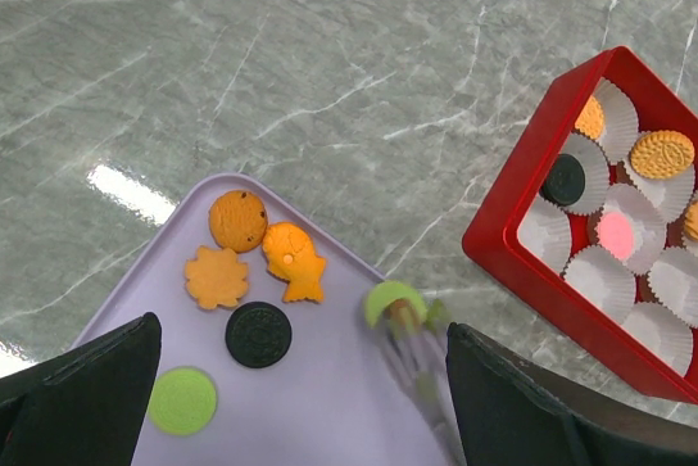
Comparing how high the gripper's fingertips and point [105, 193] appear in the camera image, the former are lower.
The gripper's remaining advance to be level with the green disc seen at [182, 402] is 6.2 centimetres.
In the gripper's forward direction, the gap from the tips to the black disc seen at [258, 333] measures 10.5 centimetres.
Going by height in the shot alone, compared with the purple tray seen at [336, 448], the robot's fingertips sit higher.
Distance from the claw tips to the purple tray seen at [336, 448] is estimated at 24.7 centimetres.
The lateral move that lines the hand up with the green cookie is 6.0 centimetres to the right.
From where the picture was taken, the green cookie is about 38.4 centimetres away.
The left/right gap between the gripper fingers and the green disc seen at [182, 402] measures 8.7 centimetres to the left.
